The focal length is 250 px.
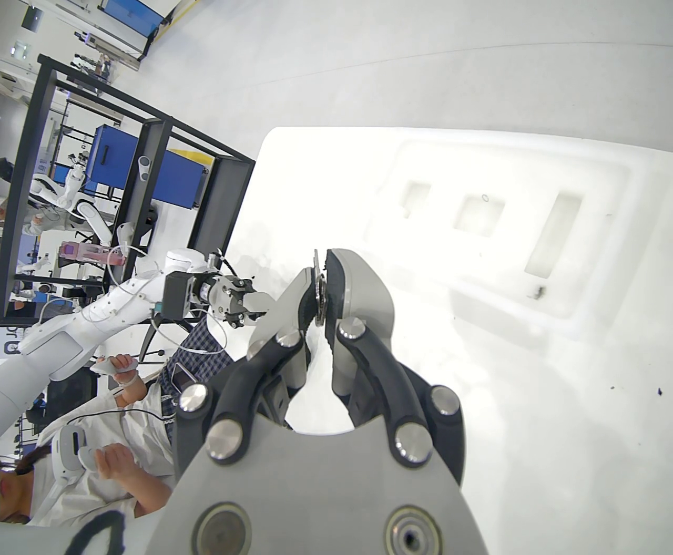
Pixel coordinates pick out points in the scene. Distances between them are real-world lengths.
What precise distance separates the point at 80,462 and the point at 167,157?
6.222 ft

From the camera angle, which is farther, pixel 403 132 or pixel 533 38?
pixel 533 38

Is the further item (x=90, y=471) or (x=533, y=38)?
(x=533, y=38)

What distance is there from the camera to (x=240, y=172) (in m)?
1.109

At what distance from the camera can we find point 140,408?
29.97 inches

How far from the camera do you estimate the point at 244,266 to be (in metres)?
0.659

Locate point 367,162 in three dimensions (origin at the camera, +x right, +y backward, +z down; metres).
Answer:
(0.073, -0.465, -0.194)

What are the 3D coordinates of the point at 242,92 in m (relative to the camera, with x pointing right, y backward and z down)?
(-0.710, -2.033, -1.448)

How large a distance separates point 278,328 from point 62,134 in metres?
4.931

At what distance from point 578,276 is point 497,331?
4.37 inches

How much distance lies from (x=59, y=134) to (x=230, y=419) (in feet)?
15.495

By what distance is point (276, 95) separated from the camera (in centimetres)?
172.4

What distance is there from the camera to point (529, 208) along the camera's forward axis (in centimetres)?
28.5

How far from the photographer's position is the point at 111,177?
1689 mm

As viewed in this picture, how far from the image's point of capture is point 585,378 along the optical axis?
255mm

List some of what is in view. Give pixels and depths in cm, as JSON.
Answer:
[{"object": "key", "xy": [316, 283], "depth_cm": 11.8}]

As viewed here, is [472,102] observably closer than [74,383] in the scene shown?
Yes

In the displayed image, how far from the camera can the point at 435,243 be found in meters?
0.345
